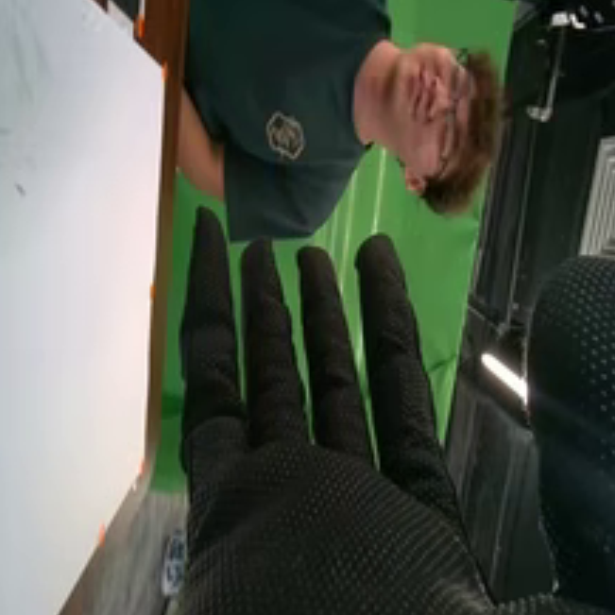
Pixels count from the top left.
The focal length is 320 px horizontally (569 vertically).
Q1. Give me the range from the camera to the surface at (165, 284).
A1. approximately 44.8 cm

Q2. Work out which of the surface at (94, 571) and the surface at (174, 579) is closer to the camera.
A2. the surface at (94, 571)

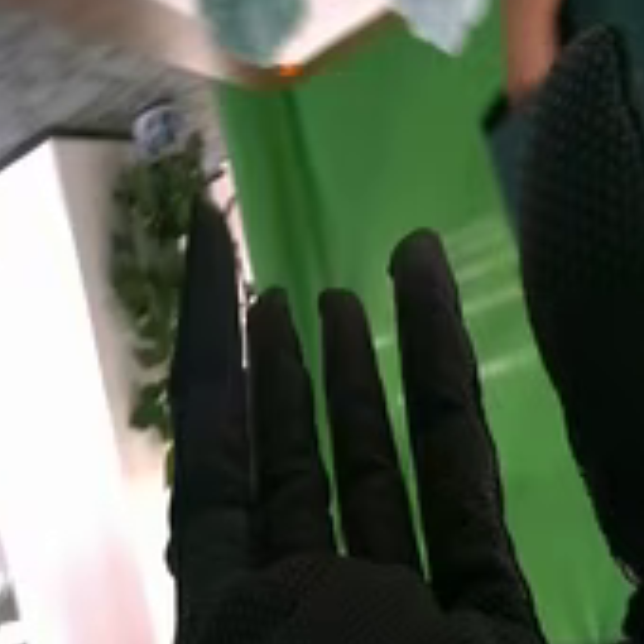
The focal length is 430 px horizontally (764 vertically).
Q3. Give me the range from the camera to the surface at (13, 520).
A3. approximately 247.3 cm

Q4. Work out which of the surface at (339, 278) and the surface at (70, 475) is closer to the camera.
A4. the surface at (339, 278)

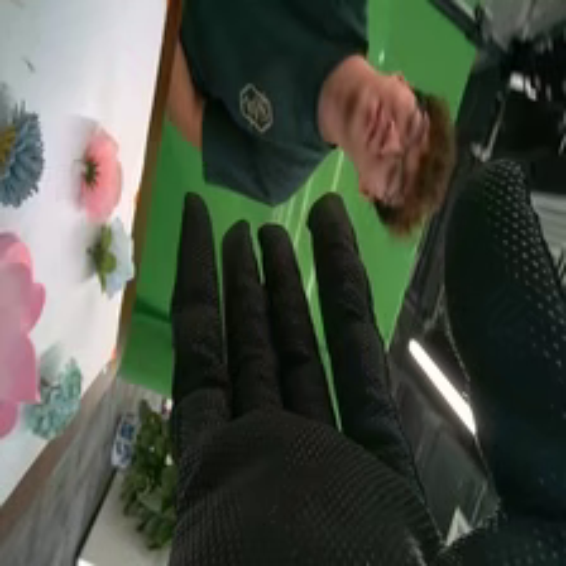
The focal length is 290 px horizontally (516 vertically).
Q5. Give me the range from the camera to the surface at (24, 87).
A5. approximately 17.9 cm

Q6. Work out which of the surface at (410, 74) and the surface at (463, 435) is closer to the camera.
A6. the surface at (410, 74)

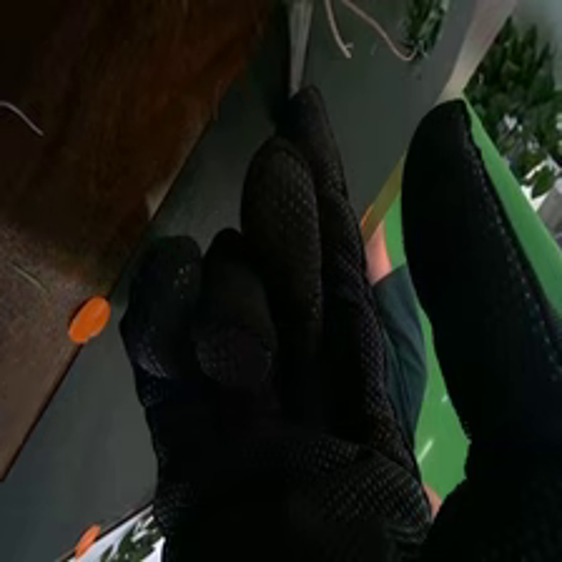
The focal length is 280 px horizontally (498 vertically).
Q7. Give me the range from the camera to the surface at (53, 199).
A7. approximately 7.4 cm

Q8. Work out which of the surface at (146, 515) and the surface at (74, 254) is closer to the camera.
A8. the surface at (74, 254)

